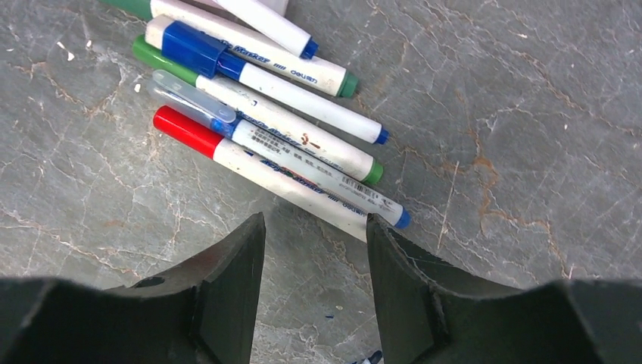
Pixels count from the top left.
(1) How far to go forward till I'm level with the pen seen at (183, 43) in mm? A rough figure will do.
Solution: Approximately 45 mm.
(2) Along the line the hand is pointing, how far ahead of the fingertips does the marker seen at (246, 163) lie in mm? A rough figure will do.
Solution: Approximately 19 mm.
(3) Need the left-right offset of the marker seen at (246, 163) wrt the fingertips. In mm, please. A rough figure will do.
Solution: Left: 31 mm.
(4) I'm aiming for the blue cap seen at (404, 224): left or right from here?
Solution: Right.
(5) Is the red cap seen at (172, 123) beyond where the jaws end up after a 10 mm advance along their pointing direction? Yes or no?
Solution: Yes.
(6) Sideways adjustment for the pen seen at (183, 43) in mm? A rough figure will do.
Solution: Left: 53 mm.
